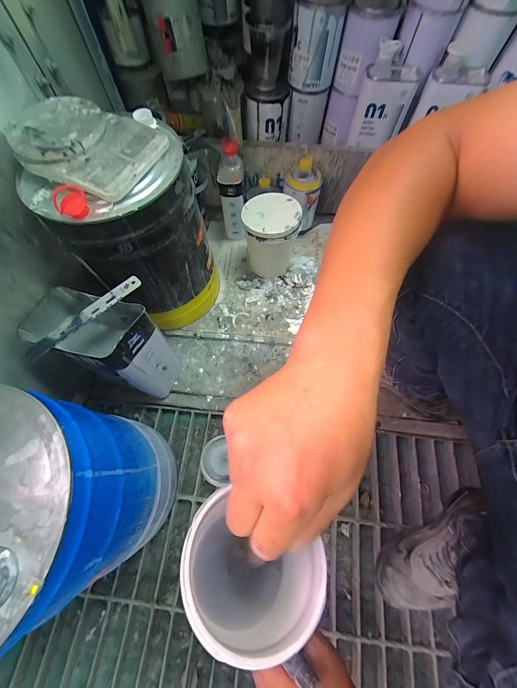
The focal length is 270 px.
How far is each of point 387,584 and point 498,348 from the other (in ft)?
1.520

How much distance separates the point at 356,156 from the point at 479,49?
272mm

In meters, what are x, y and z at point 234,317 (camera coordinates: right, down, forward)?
(-0.066, -0.072, 0.727)

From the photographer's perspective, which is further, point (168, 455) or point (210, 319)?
point (210, 319)

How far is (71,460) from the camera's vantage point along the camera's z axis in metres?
0.277

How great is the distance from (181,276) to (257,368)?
28.8cm

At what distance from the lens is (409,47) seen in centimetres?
44.7

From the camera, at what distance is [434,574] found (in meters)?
0.450

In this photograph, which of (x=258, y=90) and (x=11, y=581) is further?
(x=258, y=90)

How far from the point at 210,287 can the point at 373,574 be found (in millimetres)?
726

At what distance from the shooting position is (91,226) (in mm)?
375

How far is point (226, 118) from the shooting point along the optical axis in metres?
0.634

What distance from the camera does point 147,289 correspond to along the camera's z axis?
0.534m

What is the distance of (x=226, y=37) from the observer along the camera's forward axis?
60.3 cm

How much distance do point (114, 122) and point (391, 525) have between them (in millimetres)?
876

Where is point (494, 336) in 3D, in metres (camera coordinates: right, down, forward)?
(0.254, -0.008, 0.286)

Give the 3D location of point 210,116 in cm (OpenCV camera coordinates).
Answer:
(-12.3, -58.2, 67.8)

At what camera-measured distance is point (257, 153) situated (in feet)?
2.385

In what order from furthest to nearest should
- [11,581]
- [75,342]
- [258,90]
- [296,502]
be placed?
[258,90], [75,342], [11,581], [296,502]

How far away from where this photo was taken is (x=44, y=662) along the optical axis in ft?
1.609

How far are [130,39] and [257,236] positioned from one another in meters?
0.424

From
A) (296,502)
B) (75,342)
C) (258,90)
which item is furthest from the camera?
(258,90)

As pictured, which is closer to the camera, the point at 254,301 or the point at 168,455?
the point at 168,455
